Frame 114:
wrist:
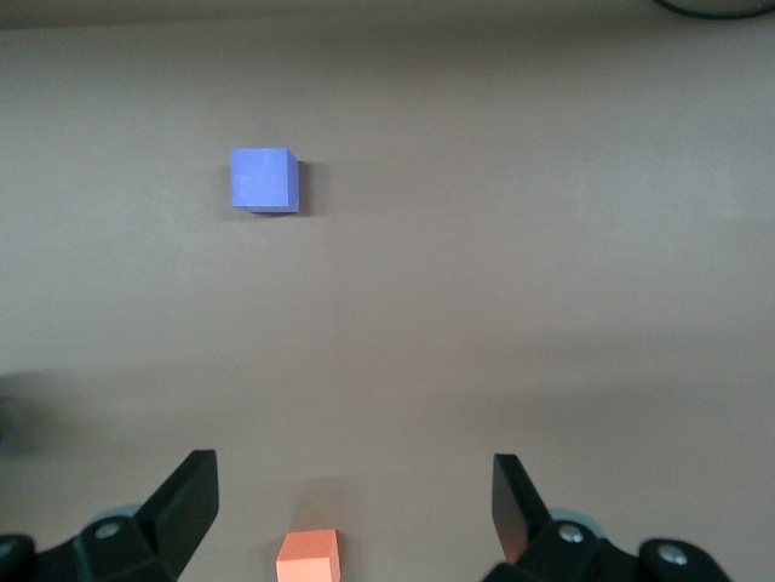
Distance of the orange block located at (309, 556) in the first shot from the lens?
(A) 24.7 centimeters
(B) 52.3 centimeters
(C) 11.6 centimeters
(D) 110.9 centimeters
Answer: (B) 52.3 centimeters
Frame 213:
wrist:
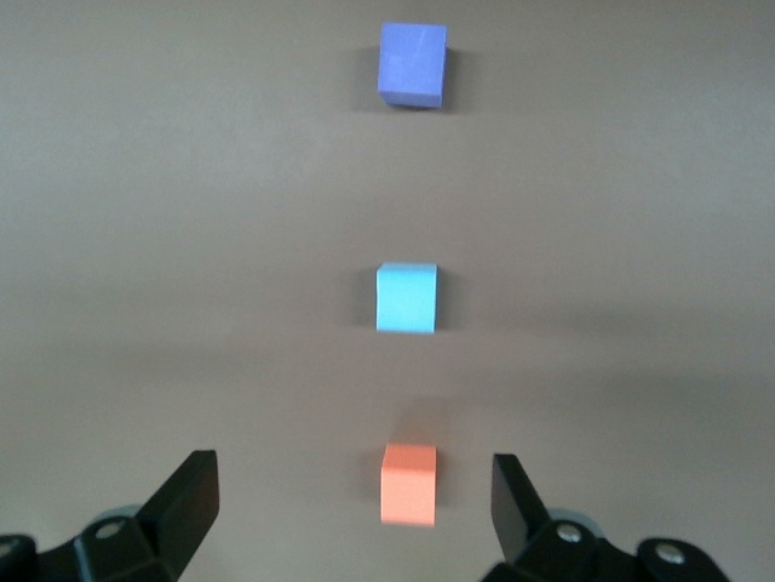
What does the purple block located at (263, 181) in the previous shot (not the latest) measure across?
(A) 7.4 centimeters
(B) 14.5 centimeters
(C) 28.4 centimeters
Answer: (A) 7.4 centimeters
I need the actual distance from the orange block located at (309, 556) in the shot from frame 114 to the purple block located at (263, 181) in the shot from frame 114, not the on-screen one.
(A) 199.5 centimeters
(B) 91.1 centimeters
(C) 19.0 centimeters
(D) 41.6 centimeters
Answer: (D) 41.6 centimeters
